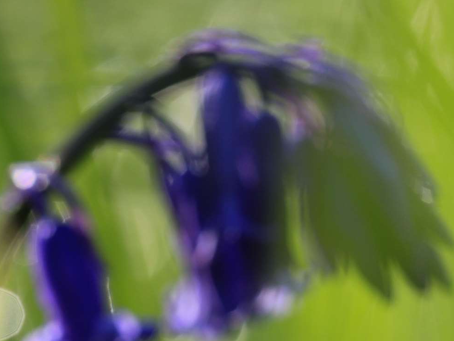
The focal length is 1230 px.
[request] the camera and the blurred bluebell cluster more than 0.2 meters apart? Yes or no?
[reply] No.
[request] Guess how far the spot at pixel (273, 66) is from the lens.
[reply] Around 0.118 meters.
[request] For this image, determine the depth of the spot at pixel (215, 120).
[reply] Around 0.121 meters.
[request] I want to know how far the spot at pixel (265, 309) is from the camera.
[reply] Around 0.129 meters.
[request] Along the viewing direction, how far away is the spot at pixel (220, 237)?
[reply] Around 0.123 meters.
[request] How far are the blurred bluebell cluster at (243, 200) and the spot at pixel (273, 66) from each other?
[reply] Around 0.013 meters.
